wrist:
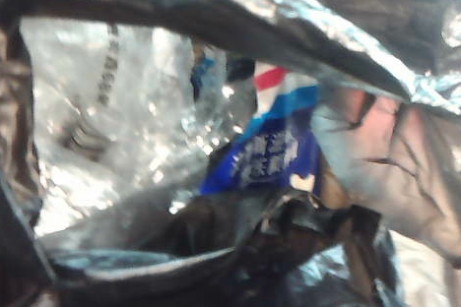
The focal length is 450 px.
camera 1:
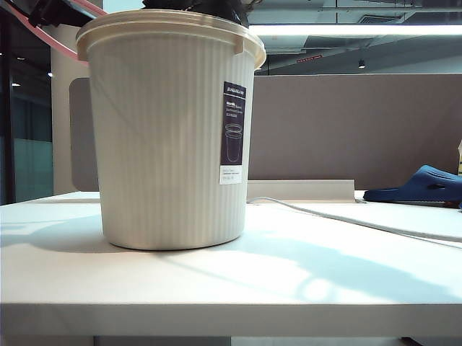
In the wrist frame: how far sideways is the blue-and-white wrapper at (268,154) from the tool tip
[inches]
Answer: 0.6 inches to the right
